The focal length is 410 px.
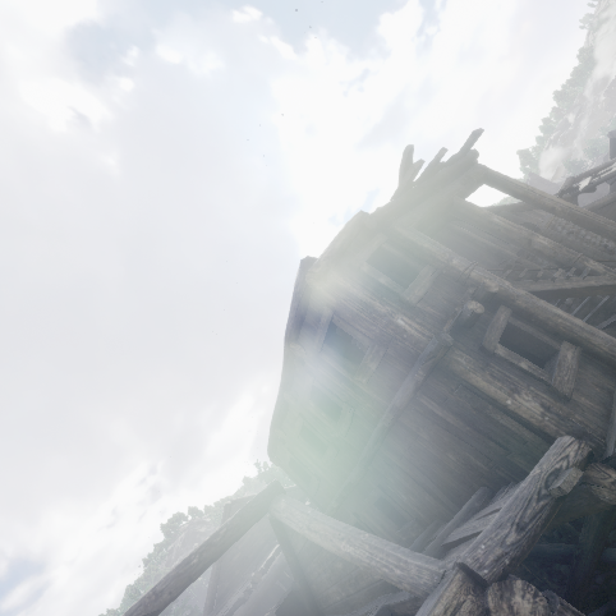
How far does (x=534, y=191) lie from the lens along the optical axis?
35.5ft

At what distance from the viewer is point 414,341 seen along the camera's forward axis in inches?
271

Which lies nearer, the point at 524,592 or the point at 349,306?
the point at 524,592

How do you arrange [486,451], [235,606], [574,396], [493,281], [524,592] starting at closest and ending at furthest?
1. [524,592]
2. [574,396]
3. [486,451]
4. [493,281]
5. [235,606]

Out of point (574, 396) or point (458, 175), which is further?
point (458, 175)

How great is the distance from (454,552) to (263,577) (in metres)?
15.1

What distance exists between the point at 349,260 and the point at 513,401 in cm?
386

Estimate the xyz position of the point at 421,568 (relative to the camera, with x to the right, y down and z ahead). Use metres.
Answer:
(1.31, 2.99, 4.54)

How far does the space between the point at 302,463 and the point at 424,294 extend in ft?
25.0

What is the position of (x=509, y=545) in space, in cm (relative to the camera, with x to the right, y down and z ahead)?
(215, 253, 420)

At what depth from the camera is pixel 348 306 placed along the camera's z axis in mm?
7554

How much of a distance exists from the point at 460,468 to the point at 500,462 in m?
0.93

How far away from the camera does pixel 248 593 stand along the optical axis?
1872cm

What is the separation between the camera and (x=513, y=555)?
4.15 meters

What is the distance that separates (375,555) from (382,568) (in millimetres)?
229

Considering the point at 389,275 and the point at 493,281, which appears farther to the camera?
the point at 389,275

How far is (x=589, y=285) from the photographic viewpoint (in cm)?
829

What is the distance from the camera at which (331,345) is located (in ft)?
28.0

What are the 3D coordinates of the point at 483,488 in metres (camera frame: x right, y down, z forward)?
(3.09, 3.18, 6.96)

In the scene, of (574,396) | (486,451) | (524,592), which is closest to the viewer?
(524,592)

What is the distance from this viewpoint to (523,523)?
438 centimetres

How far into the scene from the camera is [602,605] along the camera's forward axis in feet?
32.1

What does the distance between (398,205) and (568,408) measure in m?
5.14
